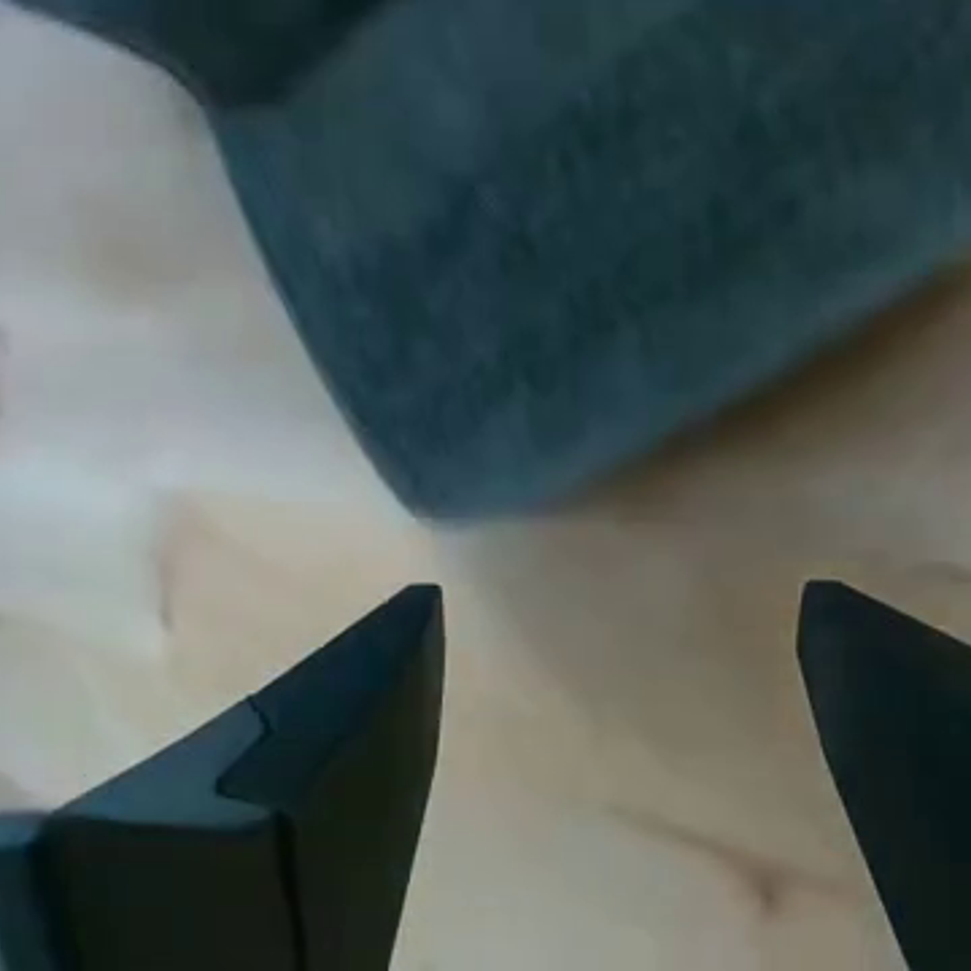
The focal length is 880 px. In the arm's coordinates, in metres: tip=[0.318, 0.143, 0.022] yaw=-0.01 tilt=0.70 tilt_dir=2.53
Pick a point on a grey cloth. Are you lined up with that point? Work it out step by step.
Grey cloth: pixel (594, 200)
Going straight down, the gripper lands at: (751, 610)
Gap right in the picture ≈ -0.026 m
Gap up in the picture ≈ 0.067 m
Picture right, in the arm's axes = (cos(yaw), sin(yaw)) = (cos(-0.01), sin(-0.01)) = (1.000, -0.010)
Picture up, in the arm's axes = (-sin(yaw), cos(yaw)) = (0.010, 1.000)
Move = gap right * picture right + gap up * picture up = -0.026 * (1.000, -0.010) + 0.067 * (0.010, 1.000) = (-0.025, 0.067) m
Target = tip + move = (0.318, 0.143) + (-0.025, 0.067) = (0.293, 0.210) m
Length of the move = sqrt((-0.025)^2 + 0.067^2) = 0.072 m
Lined up (within 0.02 m)? 0.072 >= 0.02, so no
